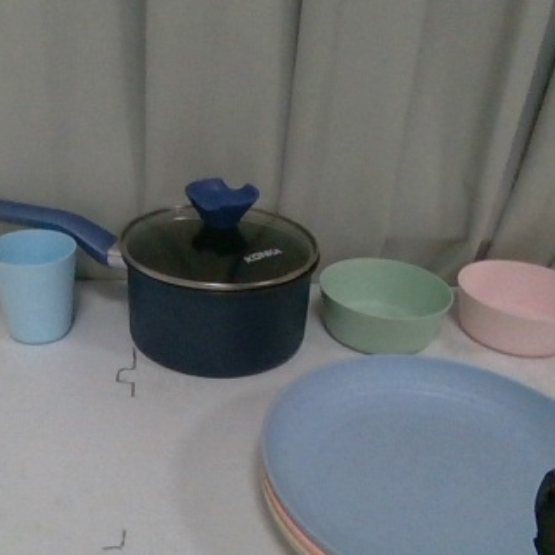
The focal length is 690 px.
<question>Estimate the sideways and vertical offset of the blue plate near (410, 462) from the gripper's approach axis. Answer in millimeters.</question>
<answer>right by 151 and down by 245</answer>
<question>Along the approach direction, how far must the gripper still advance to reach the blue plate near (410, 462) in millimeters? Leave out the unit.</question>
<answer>286</answer>
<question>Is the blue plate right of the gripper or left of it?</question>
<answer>right</answer>
